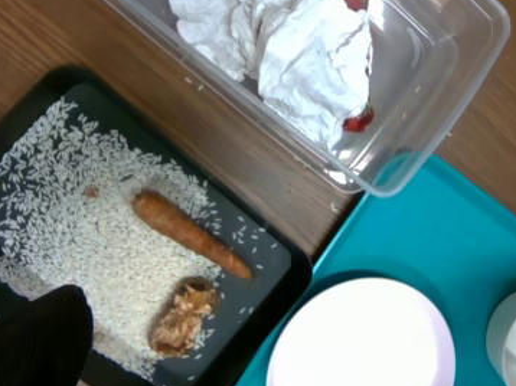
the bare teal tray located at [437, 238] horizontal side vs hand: Right.
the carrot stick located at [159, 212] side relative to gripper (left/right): Left.
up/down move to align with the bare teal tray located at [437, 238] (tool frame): 22cm down.
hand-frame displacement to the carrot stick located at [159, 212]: 13cm left; 14cm down; 25cm forward.
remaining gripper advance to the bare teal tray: 31cm.
